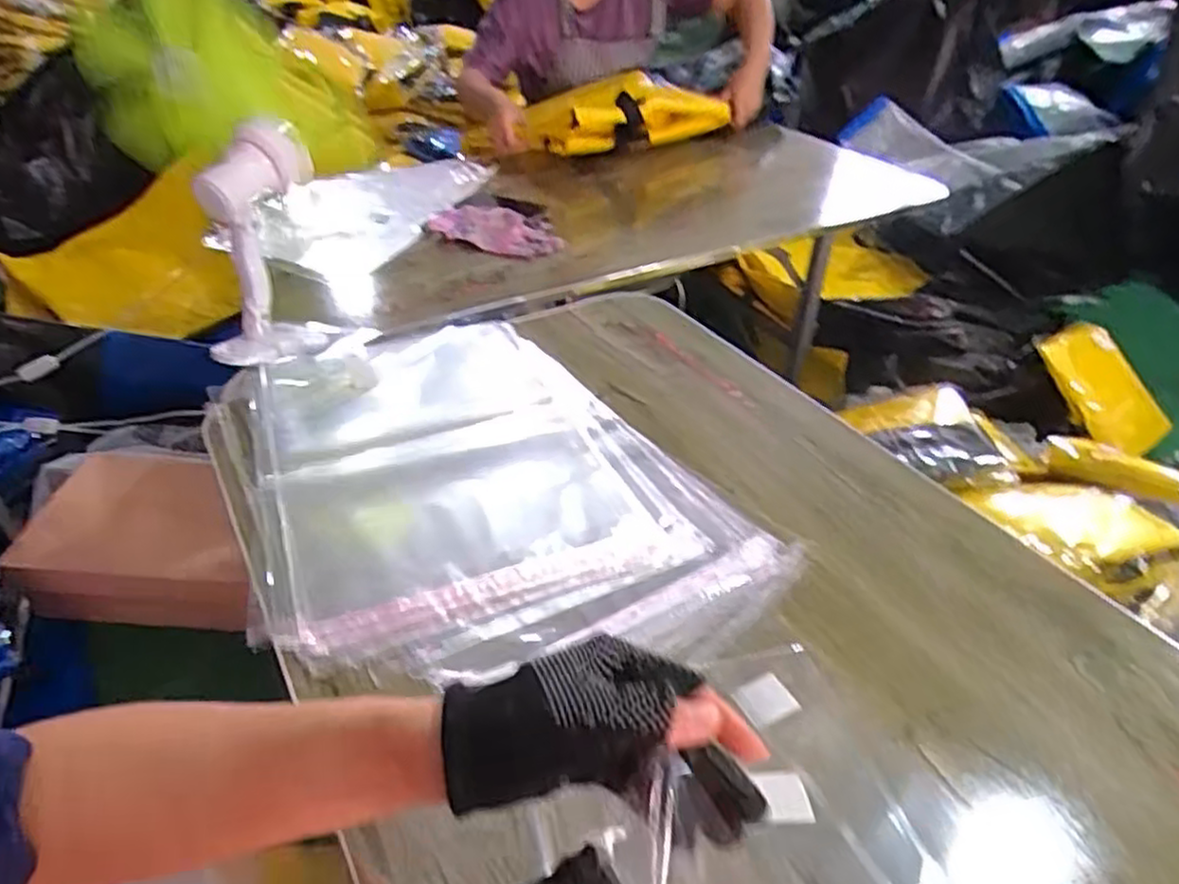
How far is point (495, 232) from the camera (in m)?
1.135
